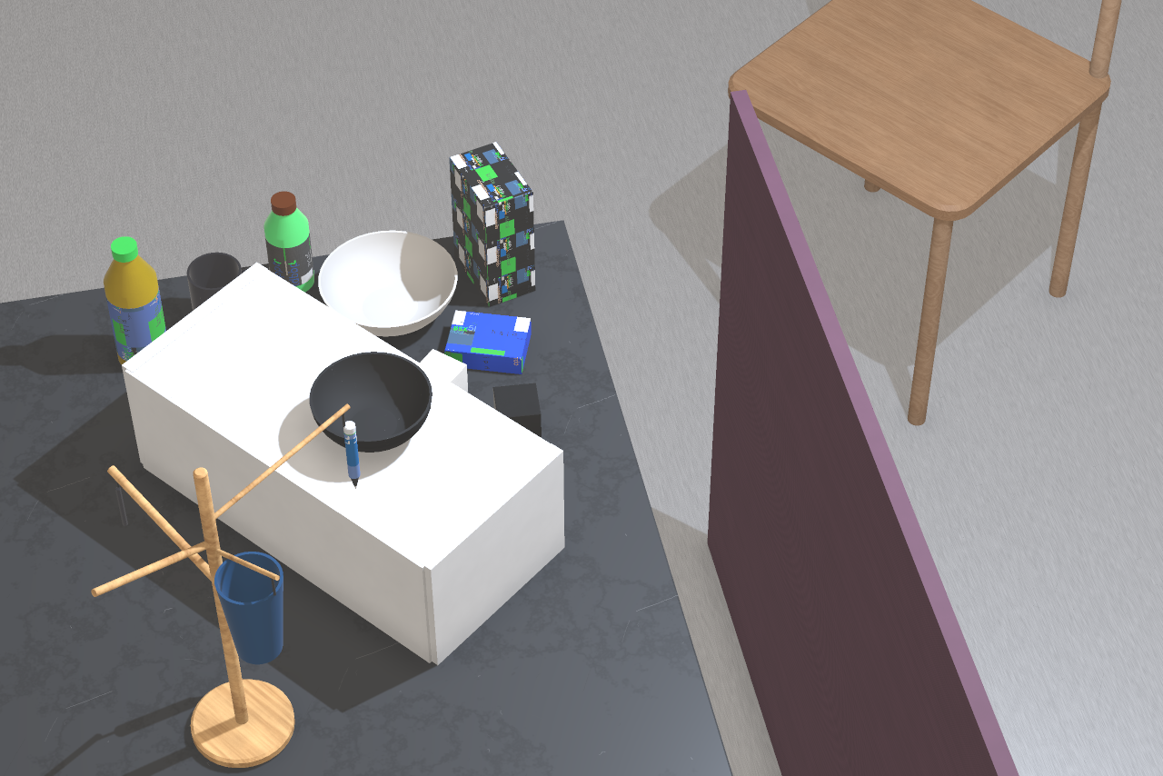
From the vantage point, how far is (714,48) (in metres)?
4.56

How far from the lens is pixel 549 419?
9.773ft

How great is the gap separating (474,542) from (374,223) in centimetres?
166.1

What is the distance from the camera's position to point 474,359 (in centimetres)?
302.1

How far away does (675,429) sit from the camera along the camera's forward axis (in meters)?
3.92

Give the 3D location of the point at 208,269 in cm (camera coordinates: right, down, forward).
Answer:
(-45.2, -14.4, 307.2)

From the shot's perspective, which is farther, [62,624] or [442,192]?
[442,192]

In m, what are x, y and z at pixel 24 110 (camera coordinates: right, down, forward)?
(-0.978, -0.488, 4.450)

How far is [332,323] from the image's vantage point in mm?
2861

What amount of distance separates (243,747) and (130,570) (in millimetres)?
292

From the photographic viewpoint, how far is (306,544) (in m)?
2.76

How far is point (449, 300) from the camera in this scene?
3.05 m

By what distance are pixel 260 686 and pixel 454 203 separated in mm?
697

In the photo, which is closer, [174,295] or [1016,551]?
[174,295]

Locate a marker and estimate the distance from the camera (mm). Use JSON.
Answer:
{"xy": [352, 452], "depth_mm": 2543}

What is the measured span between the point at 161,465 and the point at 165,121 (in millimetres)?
1651

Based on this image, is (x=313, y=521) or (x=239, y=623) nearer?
(x=239, y=623)

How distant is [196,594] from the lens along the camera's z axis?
2.80m

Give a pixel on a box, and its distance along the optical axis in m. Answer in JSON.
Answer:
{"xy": [492, 223], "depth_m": 3.010}
